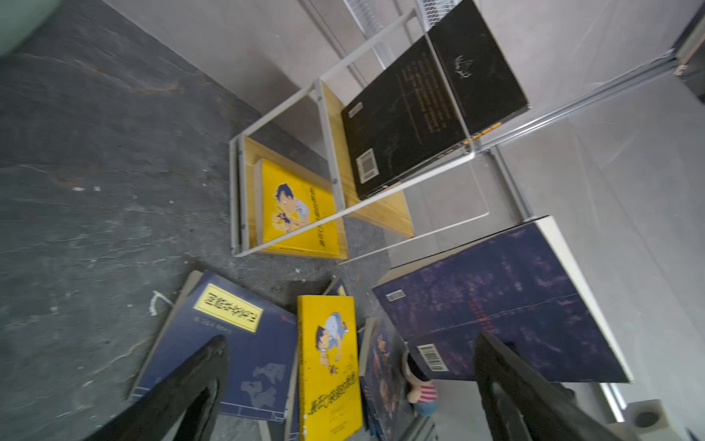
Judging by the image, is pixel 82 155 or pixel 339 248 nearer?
pixel 82 155

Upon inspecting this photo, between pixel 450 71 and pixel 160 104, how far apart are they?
1.329 feet

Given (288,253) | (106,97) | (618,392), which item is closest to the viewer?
(106,97)

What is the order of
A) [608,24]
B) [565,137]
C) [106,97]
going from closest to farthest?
1. [106,97]
2. [608,24]
3. [565,137]

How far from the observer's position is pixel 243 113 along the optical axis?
1.684 feet

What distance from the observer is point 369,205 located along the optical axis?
1.227ft

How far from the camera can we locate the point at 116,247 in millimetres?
270

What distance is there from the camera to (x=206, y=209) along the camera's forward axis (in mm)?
373

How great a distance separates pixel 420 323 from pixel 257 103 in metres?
0.52

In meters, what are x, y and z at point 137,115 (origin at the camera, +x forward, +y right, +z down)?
(0.333, -0.290, -0.119)

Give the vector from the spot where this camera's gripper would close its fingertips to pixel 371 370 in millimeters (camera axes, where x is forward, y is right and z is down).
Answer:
(431, 42, 268)

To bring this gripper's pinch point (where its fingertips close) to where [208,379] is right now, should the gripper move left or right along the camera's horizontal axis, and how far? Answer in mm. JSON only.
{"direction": "left", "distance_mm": 48}

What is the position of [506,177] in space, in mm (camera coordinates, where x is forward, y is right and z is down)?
(837, 524, -101)

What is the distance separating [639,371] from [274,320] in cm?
88.2

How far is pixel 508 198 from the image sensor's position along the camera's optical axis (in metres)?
0.84

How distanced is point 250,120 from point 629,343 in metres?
1.05

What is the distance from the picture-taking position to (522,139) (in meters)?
0.86

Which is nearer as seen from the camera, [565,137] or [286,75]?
[286,75]

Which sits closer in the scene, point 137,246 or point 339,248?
point 137,246

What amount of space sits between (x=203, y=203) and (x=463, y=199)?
2.758ft

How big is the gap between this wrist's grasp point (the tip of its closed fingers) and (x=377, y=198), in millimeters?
207

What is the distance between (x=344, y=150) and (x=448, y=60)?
0.16m

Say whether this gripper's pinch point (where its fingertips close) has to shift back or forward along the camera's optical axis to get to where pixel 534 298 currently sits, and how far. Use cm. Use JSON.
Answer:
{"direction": "forward", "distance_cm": 15.0}

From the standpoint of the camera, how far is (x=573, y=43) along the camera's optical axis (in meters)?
0.59

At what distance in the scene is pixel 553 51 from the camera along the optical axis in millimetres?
604

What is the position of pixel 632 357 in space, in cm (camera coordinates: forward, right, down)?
(61.8, 70.1, 34.6)

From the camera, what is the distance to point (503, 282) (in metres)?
0.25
